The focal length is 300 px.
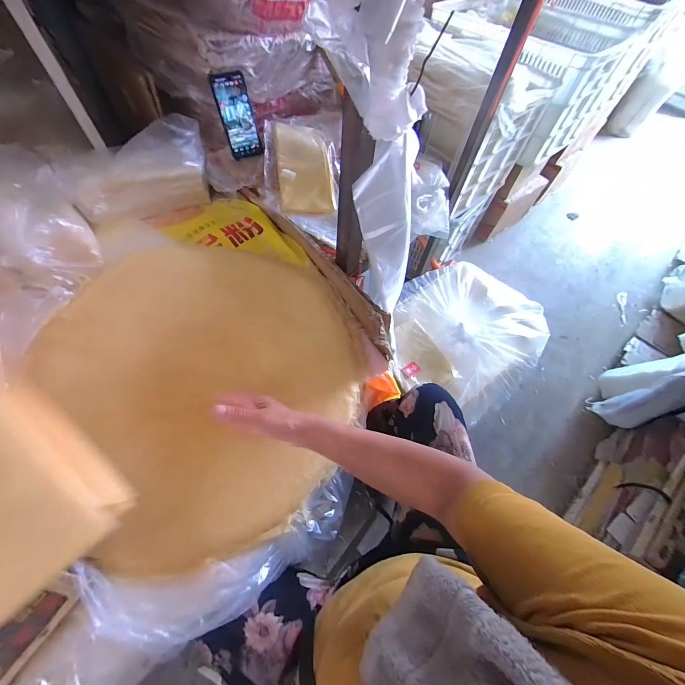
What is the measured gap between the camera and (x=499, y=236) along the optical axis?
1.614 m

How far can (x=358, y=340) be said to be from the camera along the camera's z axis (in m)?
0.619

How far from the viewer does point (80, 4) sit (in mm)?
871

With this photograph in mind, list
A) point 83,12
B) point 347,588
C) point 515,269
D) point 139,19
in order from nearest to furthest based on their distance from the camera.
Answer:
point 347,588 → point 139,19 → point 83,12 → point 515,269

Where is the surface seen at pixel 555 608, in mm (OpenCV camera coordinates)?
(139, 174, 199)

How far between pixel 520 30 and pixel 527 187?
1166 millimetres

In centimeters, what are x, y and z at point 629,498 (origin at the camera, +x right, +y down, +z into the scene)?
(70.6, 38.3, 75.1)

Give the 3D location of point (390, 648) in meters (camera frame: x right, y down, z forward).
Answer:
(0.037, 0.235, 0.234)

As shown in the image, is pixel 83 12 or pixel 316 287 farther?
pixel 83 12

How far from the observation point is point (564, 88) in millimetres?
942

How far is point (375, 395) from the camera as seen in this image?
0.616 meters

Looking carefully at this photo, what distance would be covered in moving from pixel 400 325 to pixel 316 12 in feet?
2.314

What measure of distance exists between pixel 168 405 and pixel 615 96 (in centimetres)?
219.3

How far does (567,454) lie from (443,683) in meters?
1.053

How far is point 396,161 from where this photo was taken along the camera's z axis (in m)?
0.382

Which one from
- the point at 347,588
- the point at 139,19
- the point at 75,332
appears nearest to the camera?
the point at 347,588

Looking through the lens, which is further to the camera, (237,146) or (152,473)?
(237,146)

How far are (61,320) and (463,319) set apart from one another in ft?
3.098

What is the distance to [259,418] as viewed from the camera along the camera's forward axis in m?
0.389

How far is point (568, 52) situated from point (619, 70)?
66.7 cm

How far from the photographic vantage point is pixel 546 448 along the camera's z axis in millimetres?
1038

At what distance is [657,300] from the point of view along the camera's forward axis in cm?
138.8

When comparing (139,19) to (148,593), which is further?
(139,19)
